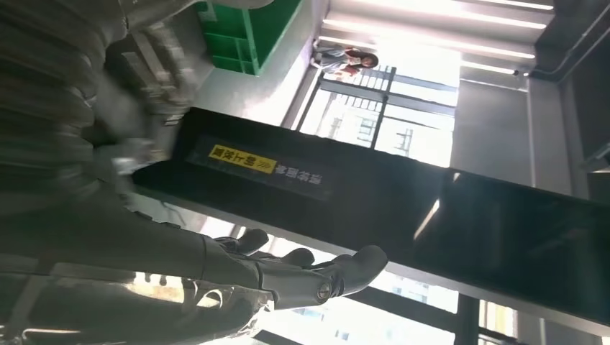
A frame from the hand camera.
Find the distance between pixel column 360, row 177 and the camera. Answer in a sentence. The distance between the camera and pixel column 360, row 177 comes out to 37 cm.
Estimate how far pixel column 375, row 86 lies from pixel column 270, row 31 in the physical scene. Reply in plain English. Straight-line distance, pixel column 270, row 31 to pixel column 375, row 86: 354 cm.
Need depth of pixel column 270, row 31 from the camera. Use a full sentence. In camera coordinates, pixel column 270, row 31 has a depth of 61 cm.
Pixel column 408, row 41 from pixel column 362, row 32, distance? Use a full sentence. The estimated distance from pixel column 362, row 32 to pixel column 408, row 41 is 55 cm.
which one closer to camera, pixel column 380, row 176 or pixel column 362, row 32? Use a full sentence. Between pixel column 380, row 176 and pixel column 362, row 32, the one that comes first in depth is pixel column 380, row 176.
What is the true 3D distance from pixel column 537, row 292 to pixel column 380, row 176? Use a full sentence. Taking depth into account, pixel column 537, row 292 and pixel column 380, row 176 are 19 cm apart.
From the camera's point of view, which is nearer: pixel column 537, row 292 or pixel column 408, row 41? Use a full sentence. When pixel column 537, row 292 and pixel column 408, row 41 are compared by distance to the camera, the closer is pixel column 537, row 292.
